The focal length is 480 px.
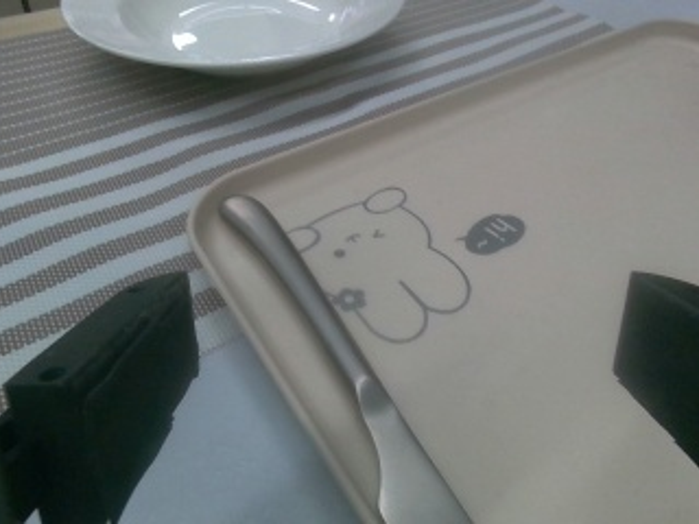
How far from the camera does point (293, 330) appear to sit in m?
0.17

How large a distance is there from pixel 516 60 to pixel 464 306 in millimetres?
212

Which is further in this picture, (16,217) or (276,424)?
(16,217)

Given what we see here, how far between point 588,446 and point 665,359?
0.273 feet

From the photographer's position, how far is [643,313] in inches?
3.26

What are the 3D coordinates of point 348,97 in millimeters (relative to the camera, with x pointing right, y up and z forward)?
(-1, 97, 278)

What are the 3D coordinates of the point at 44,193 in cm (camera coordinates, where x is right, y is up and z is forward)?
(-14.1, 3.2, 22.0)

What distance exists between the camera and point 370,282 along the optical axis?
0.19 metres

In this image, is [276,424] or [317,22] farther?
[317,22]

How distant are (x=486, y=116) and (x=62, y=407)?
9.98 inches

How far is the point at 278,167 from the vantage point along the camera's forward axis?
0.721 ft

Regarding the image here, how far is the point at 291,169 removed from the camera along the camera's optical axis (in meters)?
0.22

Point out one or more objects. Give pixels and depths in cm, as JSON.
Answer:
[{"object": "knife", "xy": [317, 300], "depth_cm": 18.0}, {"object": "tray", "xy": [603, 164], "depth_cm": 24.0}]

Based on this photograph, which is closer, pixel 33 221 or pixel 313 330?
pixel 313 330

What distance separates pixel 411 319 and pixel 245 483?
0.08m

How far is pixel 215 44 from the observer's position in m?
0.31

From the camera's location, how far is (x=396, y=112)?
9.71 inches

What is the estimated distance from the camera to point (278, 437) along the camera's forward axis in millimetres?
150
